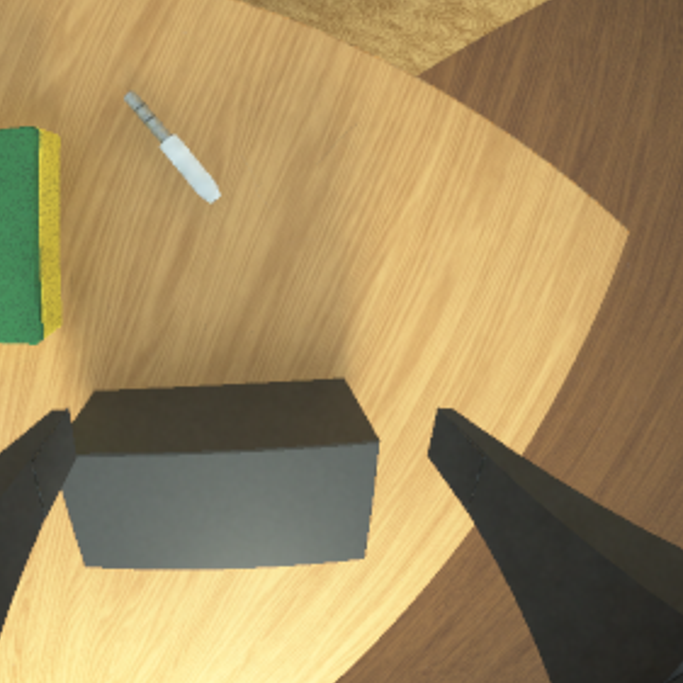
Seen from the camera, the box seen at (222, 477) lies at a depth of 16.8 cm.
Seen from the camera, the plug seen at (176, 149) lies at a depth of 18.0 cm.
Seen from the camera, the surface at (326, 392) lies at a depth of 22.1 cm.
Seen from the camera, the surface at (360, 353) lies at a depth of 23.8 cm.
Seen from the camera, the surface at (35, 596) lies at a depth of 24.5 cm.
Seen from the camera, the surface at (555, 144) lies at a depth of 113.0 cm.
